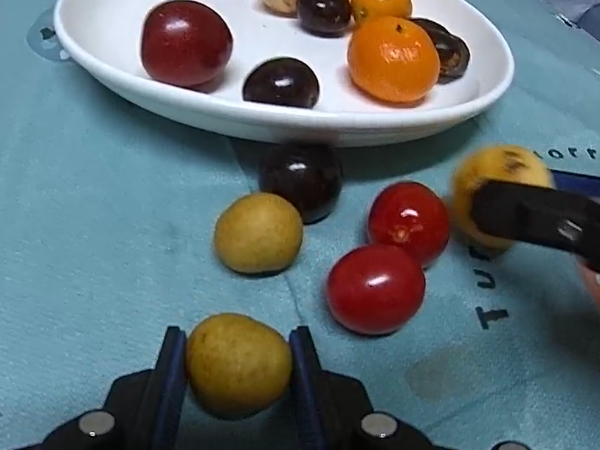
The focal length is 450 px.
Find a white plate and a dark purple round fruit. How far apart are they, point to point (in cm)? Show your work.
White plate: pixel (102, 9), depth ~ 23.9 cm
Dark purple round fruit: pixel (286, 82), depth ~ 16.8 cm
Difference in the image plane ~ 12.2 cm
Depth difference = 23.9 - 16.8 = 7.1 cm
Total distance = sqrt(difference in the image plane**2 + depth difference**2) = sqrt(12.2**2 + 7.1**2) = 14.1 cm
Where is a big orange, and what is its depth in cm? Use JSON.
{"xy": [392, 59], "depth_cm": 18.4}
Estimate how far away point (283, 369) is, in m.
0.11
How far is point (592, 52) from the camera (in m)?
0.27
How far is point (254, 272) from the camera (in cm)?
14.1
